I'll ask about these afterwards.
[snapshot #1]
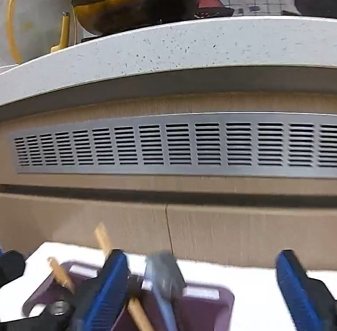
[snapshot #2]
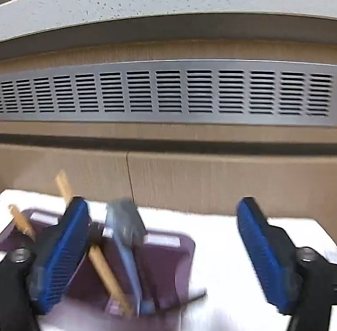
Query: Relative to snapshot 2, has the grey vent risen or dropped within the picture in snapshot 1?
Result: dropped
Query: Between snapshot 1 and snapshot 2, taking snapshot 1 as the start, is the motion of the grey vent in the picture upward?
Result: yes
